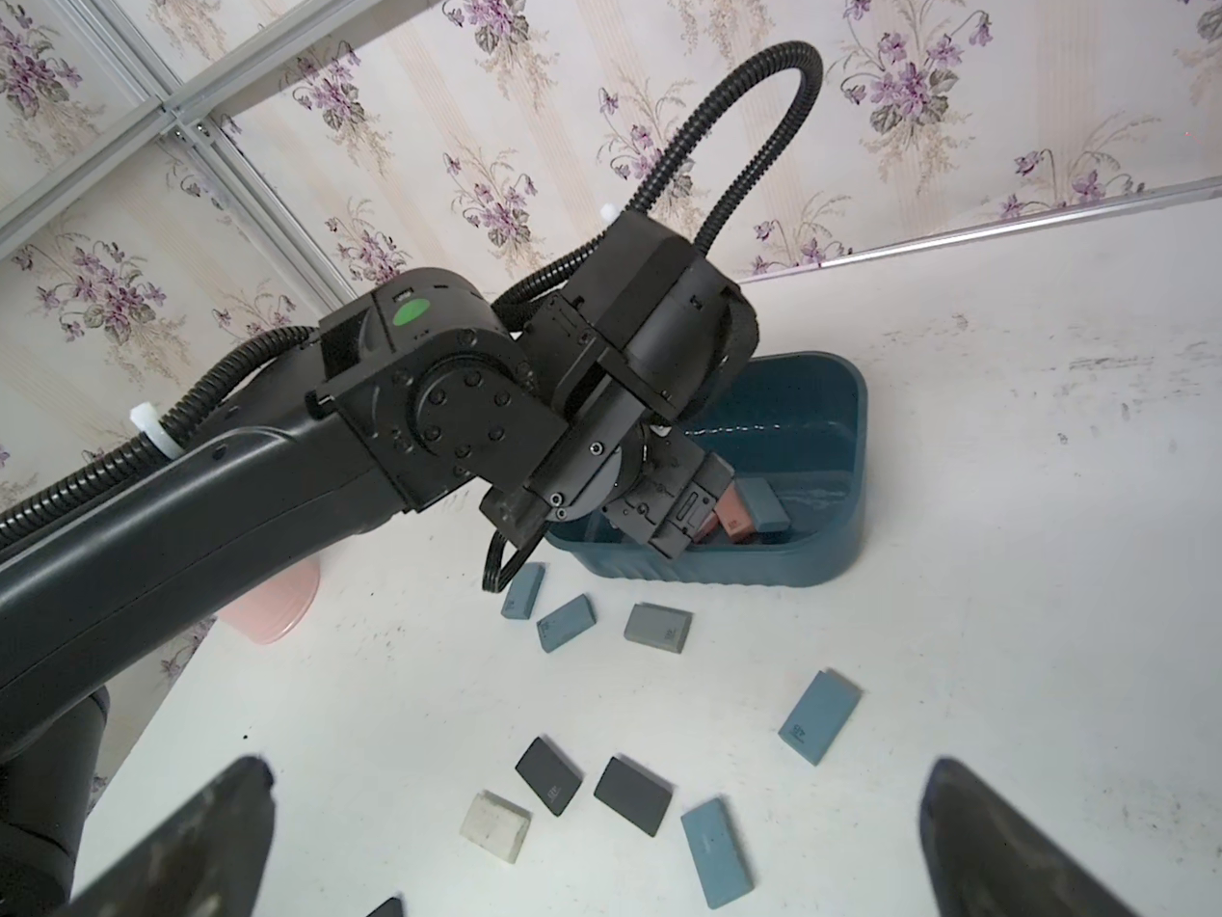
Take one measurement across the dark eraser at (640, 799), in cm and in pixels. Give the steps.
Physical span ≈ 4.4 cm
Edges: (602, 775), (663, 814)
Span in the image = √((663 - 602)² + (814 - 775)²) = 72 px
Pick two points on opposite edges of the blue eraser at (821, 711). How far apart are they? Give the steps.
Physical span ≈ 4.7 cm
Edges: (797, 749), (843, 679)
Span in the image = √((843 - 797)² + (749 - 679)²) = 84 px
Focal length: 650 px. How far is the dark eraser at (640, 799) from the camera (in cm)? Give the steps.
Distance from the camera = focal length × physical span / span in the image = 650 × 4.4 / 72 = 39.7 cm
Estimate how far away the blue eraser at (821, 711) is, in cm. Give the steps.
Distance from the camera = focal length × physical span / span in the image = 650 × 4.7 / 84 = 36.4 cm
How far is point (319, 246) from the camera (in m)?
0.91
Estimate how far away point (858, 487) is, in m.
0.39
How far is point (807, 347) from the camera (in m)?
0.58
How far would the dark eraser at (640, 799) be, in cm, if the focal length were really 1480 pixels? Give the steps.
Distance from the camera = focal length × physical span / span in the image = 1480 × 4.4 / 72 = 90.4 cm
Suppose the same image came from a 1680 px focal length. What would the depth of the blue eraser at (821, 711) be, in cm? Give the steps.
Distance from the camera = focal length × physical span / span in the image = 1680 × 4.7 / 84 = 94.0 cm
